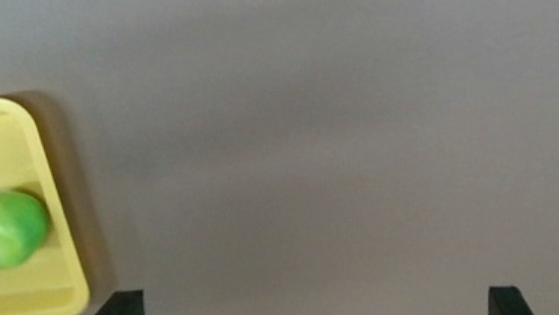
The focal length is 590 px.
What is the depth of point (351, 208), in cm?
64.4
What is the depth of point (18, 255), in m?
0.60
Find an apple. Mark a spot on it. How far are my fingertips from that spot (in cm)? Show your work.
Where the fingertips would meet: pixel (317, 299), depth ≈ 16.4 cm
Apple: pixel (2, 228), depth ≈ 58.7 cm
Forward = object depth - fingertip depth = 58.7 - 16.4 = 42.3 cm
Right of the fingertips ≈ -34.8 cm
Down from the fingertips ≈ 8.4 cm
Distance = sqrt(forward^2 + right^2 + down^2) = sqrt(42.3^2 + (-34.8)^2 + 8.4^2) = 55.4 cm
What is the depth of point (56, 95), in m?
0.62
